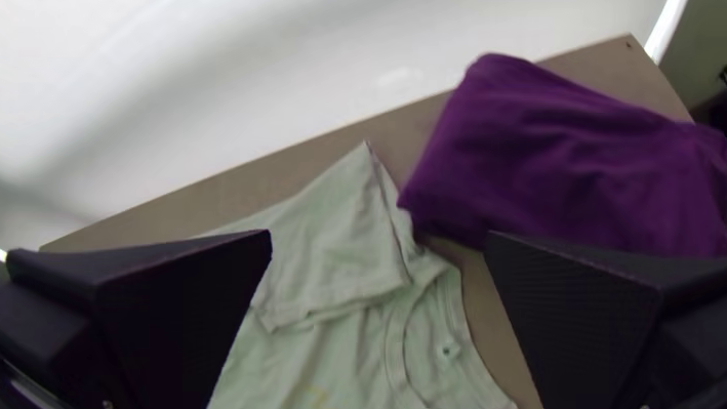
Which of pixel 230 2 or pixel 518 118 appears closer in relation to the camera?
pixel 518 118

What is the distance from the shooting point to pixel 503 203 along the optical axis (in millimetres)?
256

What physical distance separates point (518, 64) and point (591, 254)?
0.27 m

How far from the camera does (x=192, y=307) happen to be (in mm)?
67

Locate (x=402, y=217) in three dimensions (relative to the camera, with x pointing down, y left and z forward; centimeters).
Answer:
(1.4, -3.9, 35.6)

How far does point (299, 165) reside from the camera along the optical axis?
41.3 centimetres

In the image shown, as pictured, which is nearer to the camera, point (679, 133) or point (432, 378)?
point (679, 133)

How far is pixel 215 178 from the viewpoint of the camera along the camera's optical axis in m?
0.45

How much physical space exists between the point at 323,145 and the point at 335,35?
0.431 feet

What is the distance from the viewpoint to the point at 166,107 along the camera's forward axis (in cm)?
40.5

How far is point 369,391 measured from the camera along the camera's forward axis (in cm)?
30.8

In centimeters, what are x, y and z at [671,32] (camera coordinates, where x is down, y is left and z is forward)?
(-33.1, -65.0, 45.7)

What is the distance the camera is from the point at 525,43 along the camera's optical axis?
1.461 ft

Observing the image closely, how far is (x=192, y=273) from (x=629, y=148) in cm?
30.2

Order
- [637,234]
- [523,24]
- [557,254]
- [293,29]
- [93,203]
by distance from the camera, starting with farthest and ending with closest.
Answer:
[93,203]
[523,24]
[293,29]
[637,234]
[557,254]

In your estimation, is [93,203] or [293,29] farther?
[93,203]

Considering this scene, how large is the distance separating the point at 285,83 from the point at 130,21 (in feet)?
0.70

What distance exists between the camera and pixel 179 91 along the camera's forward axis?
0.39 metres

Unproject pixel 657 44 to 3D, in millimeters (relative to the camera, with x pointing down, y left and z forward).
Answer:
(-323, -652, 511)

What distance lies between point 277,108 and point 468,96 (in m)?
0.28

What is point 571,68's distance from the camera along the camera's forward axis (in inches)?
13.49

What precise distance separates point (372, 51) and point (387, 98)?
0.09 meters

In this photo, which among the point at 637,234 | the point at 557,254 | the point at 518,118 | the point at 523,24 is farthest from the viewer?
the point at 523,24
